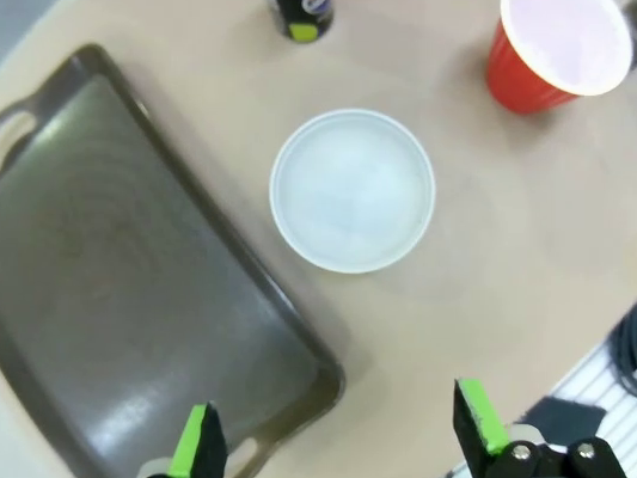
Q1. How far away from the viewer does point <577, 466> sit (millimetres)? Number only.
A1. 87

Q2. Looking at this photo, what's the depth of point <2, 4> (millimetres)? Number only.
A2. 1117

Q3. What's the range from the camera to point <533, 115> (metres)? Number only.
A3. 0.349

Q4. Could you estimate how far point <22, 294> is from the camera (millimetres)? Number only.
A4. 321

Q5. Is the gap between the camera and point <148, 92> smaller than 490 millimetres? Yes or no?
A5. Yes.

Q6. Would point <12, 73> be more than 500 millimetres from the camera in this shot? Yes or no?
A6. No.

